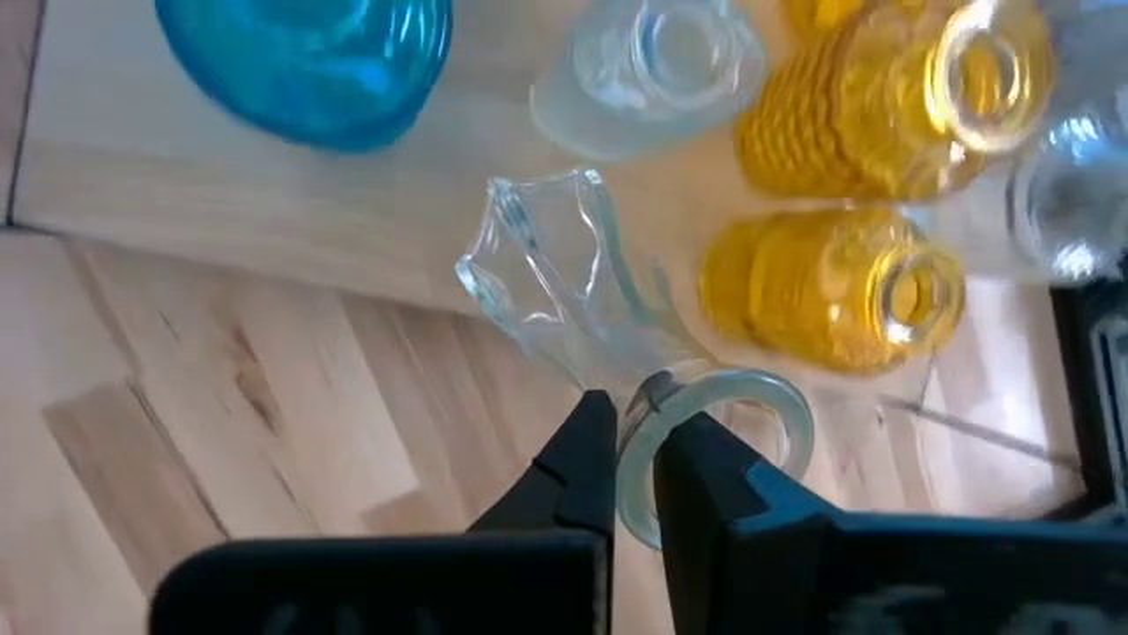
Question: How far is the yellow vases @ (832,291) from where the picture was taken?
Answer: 19.2 centimetres

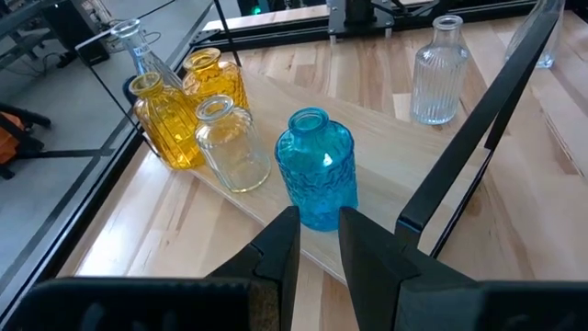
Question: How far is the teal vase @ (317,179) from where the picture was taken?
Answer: 22.3 centimetres

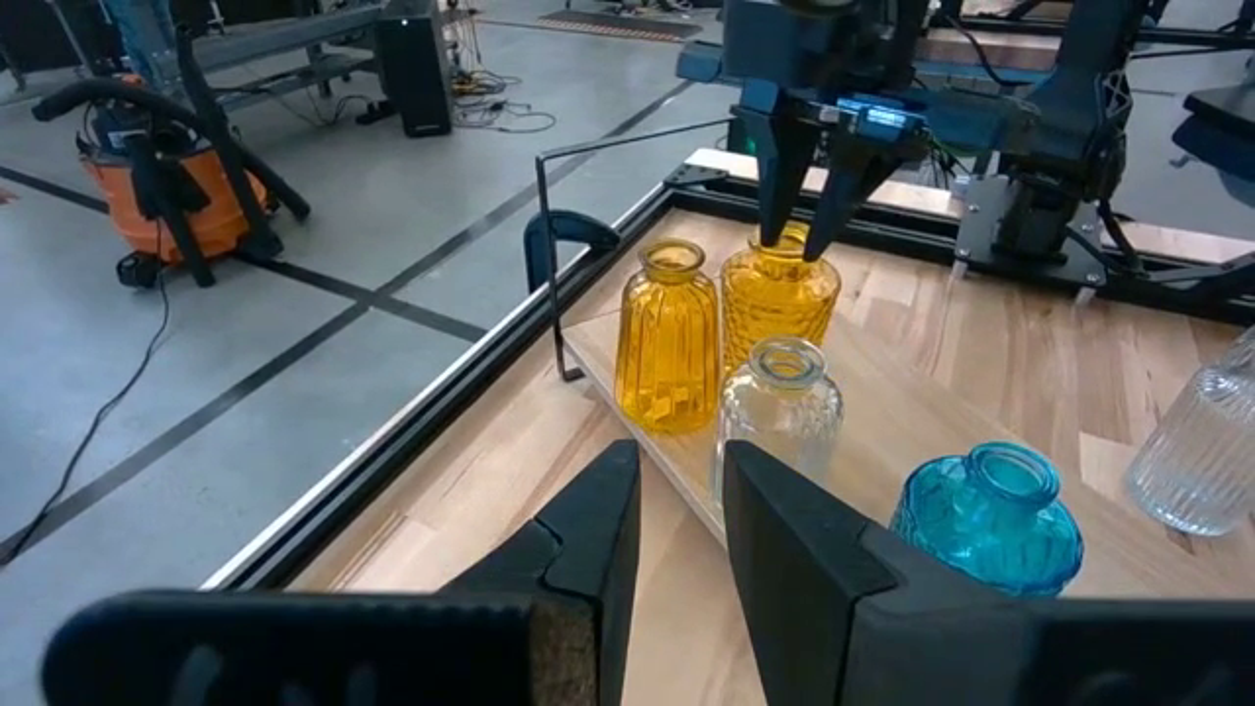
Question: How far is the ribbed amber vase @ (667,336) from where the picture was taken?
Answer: 35.9 centimetres

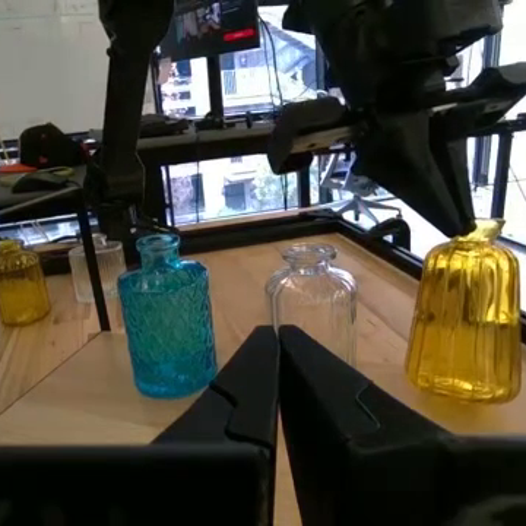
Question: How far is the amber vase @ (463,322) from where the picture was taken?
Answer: 28.7 centimetres

